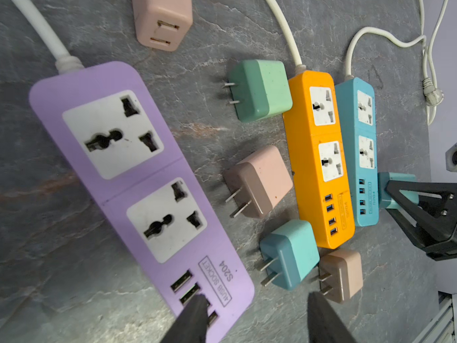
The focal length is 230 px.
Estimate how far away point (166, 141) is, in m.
0.13
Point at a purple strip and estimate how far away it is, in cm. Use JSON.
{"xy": [136, 176], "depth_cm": 11.8}
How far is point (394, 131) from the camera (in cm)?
38.3
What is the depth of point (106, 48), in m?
0.14
